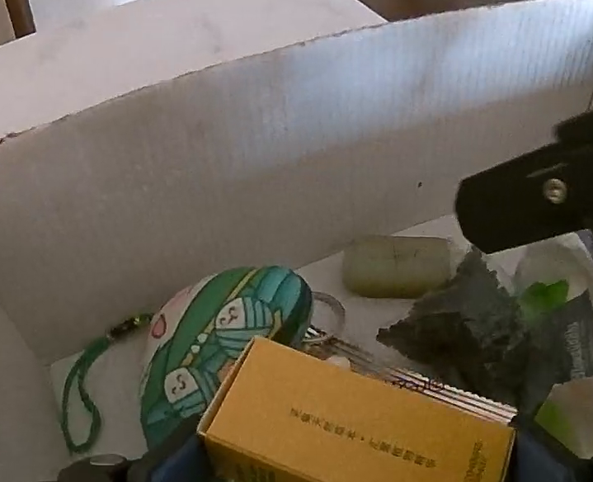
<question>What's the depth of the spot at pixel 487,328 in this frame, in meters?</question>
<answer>approx. 0.208 meters</answer>
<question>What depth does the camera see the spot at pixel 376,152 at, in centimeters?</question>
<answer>approx. 24.3 centimeters</answer>
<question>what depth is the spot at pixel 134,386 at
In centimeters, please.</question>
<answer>approx. 23.9 centimeters</answer>
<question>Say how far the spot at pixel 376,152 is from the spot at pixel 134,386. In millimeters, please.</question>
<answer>approx. 134 millimeters</answer>
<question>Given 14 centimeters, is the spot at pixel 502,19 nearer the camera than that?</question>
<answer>no</answer>
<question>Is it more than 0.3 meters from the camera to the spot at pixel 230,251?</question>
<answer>no</answer>
